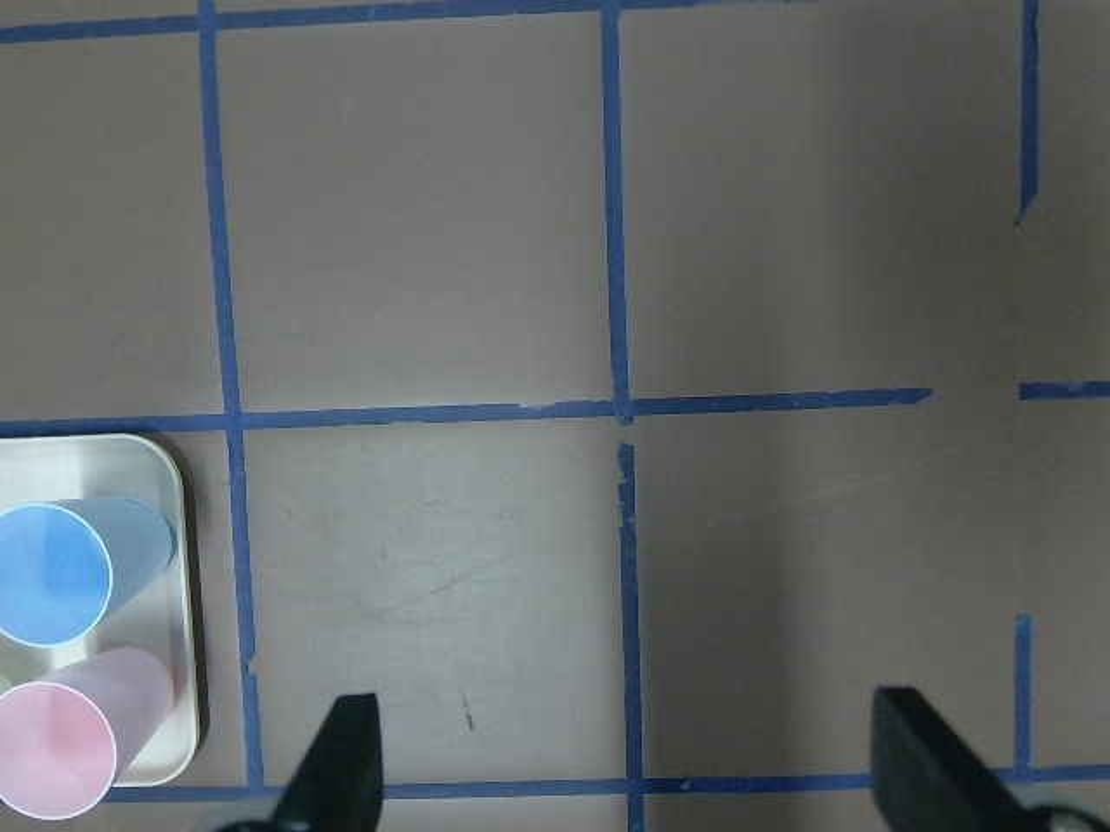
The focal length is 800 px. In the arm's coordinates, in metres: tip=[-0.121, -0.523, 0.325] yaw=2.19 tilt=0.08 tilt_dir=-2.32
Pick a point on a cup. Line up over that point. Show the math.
Cup: pixel (75, 727)
Where the gripper would land: (594, 495)
Error right in the image ≈ -0.302 m
Error up in the image ≈ -0.125 m
Image right, in the arm's axes = (cos(yaw), sin(yaw)) = (cos(2.19), sin(2.19)) = (-0.580, 0.814)
Image up, in the arm's axes = (-sin(yaw), cos(yaw)) = (-0.814, -0.580)
Move = error right × image right + error up × image up = -0.302 × (-0.580, 0.814) + (-0.125) × (-0.814, -0.580) = (0.277, -0.173) m
New position = tip + move = (-0.121, -0.523) + (0.277, -0.173) = (0.156, -0.696) m
Distance to move = √(0.277² + (-0.173)²) = 0.327 m
Lined up before the move (within 0.02 m)? 0.327 ≥ 0.02, so no
